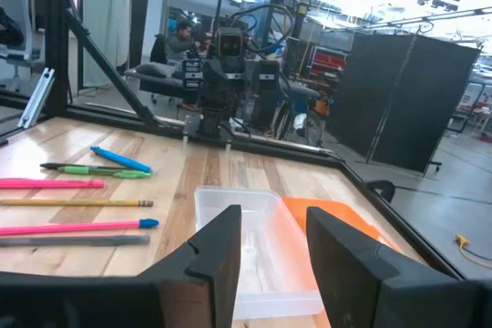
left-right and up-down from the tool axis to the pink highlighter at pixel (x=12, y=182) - left: 328 millimeters; down: 105 millimeters
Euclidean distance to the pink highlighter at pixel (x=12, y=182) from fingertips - 435 millimeters
